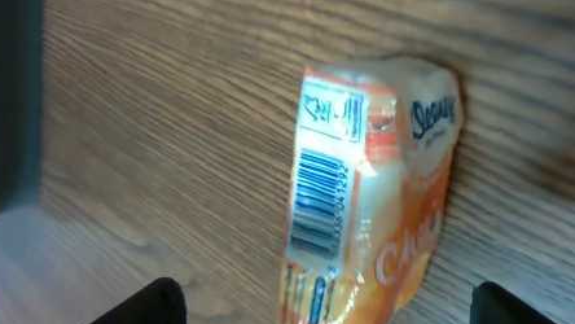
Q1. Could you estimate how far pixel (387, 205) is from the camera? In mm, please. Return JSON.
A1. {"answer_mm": 92}

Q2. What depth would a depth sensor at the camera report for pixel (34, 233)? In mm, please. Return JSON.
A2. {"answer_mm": 339}

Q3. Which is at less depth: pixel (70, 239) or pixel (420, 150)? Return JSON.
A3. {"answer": "pixel (420, 150)"}

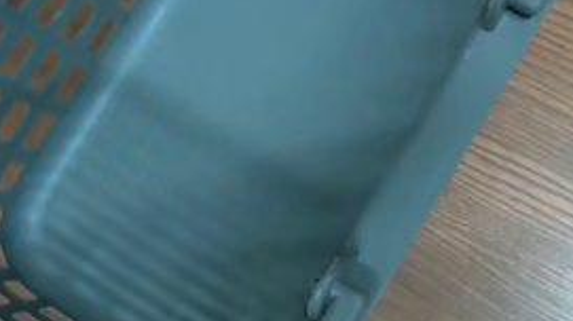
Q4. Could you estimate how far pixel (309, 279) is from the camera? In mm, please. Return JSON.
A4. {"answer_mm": 451}

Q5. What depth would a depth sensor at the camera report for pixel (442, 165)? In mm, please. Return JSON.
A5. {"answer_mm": 188}

